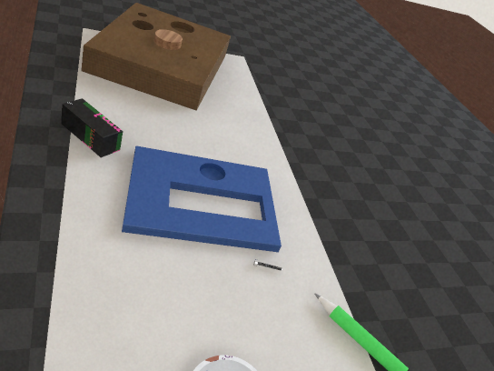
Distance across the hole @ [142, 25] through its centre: 29 mm
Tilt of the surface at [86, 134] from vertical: 0°
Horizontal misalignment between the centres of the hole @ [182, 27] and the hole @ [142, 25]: 59 mm
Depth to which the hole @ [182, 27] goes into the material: 10 mm
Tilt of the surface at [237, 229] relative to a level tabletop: 0°
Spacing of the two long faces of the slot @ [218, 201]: 35 mm
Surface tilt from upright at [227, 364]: 10°
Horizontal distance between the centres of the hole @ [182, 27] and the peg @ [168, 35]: 66 mm
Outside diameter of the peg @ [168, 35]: 35 mm
